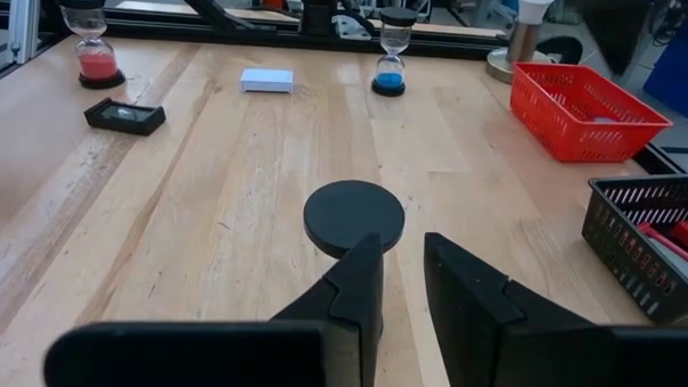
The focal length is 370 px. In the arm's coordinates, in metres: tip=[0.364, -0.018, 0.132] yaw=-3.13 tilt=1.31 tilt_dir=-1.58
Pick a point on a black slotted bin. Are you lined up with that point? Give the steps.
Black slotted bin: pixel (662, 199)
Spot straight below the gripper: below the picture
Offset right in the picture ≈ 0.245 m
Offset up in the picture ≈ 0.163 m
Picture right, in the arm's axes = (cos(yaw), sin(yaw)) = (cos(-3.13), sin(-3.13)) = (-1.000, -0.012)
Picture up, in the arm's axes = (-sin(yaw), cos(yaw)) = (0.012, -1.000)
Move = offset right · picture right + offset up · picture up = 0.245 · (-1.000, -0.012) + 0.163 · (0.012, -1.000) = (-0.243, -0.166) m
New position = tip + move = (0.364, -0.018) + (-0.243, -0.166) = (0.121, -0.184) m
Distance to move = √((-0.243)² + (-0.166)²) = 0.294 m
Lined up (within 0.02 m)? 0.294 ≥ 0.02, so no
